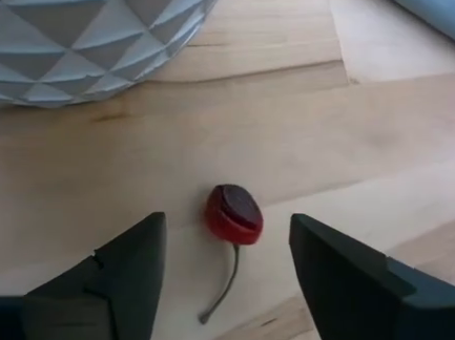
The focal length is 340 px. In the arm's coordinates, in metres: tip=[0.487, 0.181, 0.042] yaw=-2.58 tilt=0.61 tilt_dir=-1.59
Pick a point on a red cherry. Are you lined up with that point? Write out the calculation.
Red cherry: pixel (233, 214)
Spot straight below the gripper: (217, 226)
Offset right in the image ≈ 0.005 m
Offset up in the image ≈ 0.004 m
Image right, in the arm's axes = (cos(yaw), sin(yaw)) = (cos(-2.58), sin(-2.58)) = (-0.846, -0.533)
Image up, in the arm's axes = (-sin(yaw), cos(yaw)) = (0.533, -0.846)
Move = offset right × image right + offset up × image up = 0.005 × (-0.846, -0.533) + 0.004 × (0.533, -0.846) = (-0.002, -0.006) m
Target = tip + move = (0.487, 0.181) + (-0.002, -0.006) = (0.485, 0.175) m
Length of the move = √((-0.002)² + (-0.006)²) = 0.006 m
Lined up (within 0.02 m)? 0.006 < 0.02, so yes
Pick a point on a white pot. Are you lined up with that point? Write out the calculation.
White pot: pixel (38, 34)
Spot straight below the gripper: (217, 226)
Offset right in the image ≈ -0.055 m
Offset up in the image ≈ 0.036 m
Image right, in the arm's axes = (cos(yaw), sin(yaw)) = (cos(-2.58), sin(-2.58)) = (-0.846, -0.533)
Image up, in the arm's axes = (-sin(yaw), cos(yaw)) = (0.533, -0.846)
Move = offset right × image right + offset up × image up = -0.055 × (-0.846, -0.533) + 0.036 × (0.533, -0.846) = (0.066, -0.001) m
Target = tip + move = (0.487, 0.181) + (0.066, -0.001) = (0.553, 0.180) m
Length of the move = √(0.066² + (-0.001)²) = 0.066 m
Lined up (within 0.02 m)? 0.066 ≥ 0.02, so no
